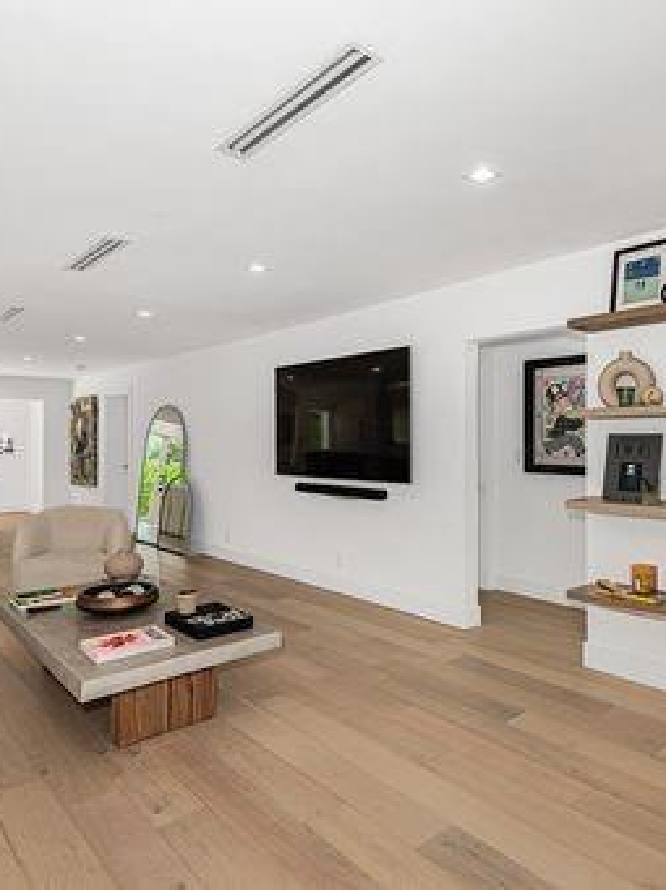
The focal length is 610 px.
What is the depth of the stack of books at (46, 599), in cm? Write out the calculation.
Endpoints: (9, 603), (76, 593)
Physical size ≈ 38.3 cm
Apparent size = √((76 - 9)² + (603 - 593)²) = 68 px
Depth = focal length × physical size / apparent size = 610 × 38.3 / 68 = 343.6 cm
